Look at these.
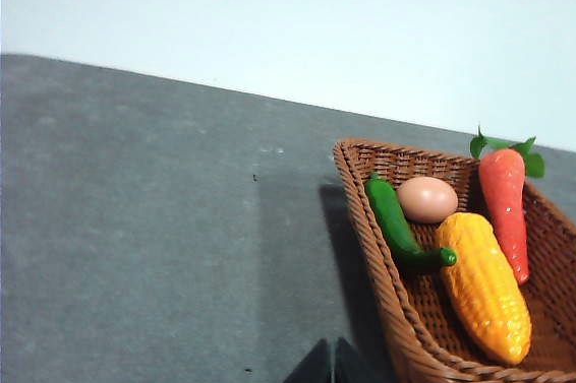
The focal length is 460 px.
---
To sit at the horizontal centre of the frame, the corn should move left.
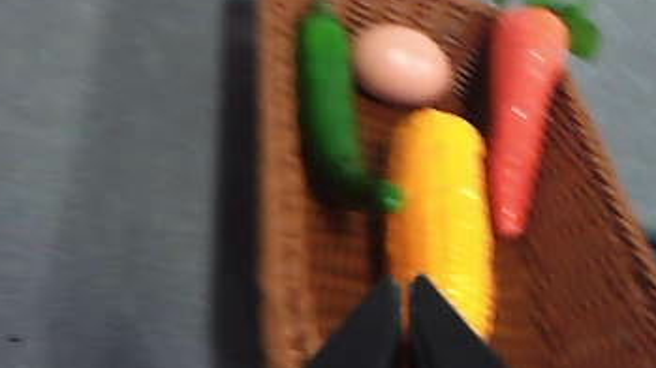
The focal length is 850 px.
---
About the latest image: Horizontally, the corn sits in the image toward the right.
